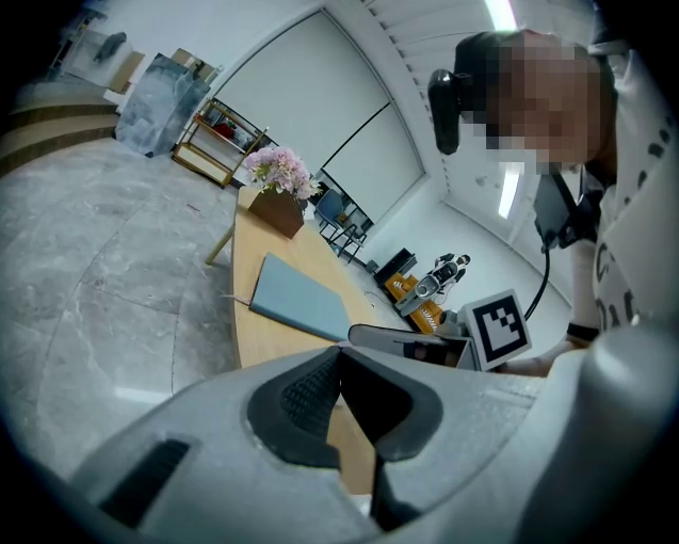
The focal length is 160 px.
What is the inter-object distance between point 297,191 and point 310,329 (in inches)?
14.39

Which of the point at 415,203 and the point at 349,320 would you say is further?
the point at 415,203

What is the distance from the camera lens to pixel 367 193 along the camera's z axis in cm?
290.1

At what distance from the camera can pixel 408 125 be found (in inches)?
82.76

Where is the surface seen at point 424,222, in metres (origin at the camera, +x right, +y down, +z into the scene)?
(2.248, -1.300, 3.852)

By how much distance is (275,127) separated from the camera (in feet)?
5.12

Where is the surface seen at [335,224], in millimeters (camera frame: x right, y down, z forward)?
(-66, -736, 2427)

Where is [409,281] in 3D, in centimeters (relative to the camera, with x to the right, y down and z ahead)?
(160.0, 21.1, 349.6)

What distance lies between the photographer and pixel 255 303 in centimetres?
19.9

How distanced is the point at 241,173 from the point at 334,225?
57.50 inches

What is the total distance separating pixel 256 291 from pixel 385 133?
3.21m

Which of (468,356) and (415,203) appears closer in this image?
(468,356)

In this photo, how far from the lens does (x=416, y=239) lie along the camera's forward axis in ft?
12.73

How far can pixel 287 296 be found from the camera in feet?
0.85

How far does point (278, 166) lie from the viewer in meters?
0.33

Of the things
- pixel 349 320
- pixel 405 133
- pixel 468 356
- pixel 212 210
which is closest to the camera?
pixel 468 356

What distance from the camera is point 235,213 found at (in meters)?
0.35

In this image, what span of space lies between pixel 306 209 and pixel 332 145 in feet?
3.48

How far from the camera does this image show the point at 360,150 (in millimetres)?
2247

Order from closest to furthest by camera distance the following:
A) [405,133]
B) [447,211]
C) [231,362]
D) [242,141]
[231,362], [242,141], [405,133], [447,211]

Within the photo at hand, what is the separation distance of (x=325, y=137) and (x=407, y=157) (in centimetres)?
175.7

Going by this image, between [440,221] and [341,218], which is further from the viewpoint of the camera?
[440,221]

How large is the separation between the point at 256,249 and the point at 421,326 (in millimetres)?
3138
